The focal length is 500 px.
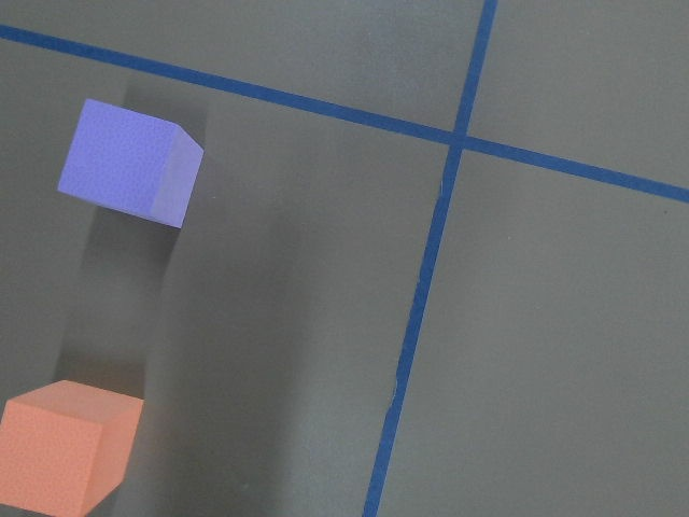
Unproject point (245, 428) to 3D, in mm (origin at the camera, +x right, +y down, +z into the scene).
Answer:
(-71, 124, 358)

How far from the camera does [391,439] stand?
0.359 m

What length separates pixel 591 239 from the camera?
0.369m

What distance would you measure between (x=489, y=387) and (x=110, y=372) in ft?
0.902

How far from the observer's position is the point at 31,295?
36.0 cm

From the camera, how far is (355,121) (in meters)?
0.371

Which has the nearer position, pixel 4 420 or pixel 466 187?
pixel 4 420

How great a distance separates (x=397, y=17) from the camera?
375 mm

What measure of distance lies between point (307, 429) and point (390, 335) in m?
0.090

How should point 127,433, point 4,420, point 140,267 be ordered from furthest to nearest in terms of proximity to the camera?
1. point 140,267
2. point 127,433
3. point 4,420

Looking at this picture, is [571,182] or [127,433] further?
[571,182]

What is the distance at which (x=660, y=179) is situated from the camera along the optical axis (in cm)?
37.2

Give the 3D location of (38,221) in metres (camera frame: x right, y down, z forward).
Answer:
(-0.225, -0.026, 0.363)

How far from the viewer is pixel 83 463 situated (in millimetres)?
294

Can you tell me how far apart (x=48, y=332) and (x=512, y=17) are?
41.6 centimetres

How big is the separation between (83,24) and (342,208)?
23.9 centimetres

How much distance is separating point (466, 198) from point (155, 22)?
10.56 inches

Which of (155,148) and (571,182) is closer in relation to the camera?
(155,148)

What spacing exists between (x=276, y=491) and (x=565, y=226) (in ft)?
0.941

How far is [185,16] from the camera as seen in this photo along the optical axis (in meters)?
0.373

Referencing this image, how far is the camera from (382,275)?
1.198 ft

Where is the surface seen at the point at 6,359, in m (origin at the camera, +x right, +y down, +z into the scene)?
(-0.244, 0.074, 0.358)

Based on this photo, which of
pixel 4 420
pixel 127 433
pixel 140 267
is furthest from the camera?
pixel 140 267
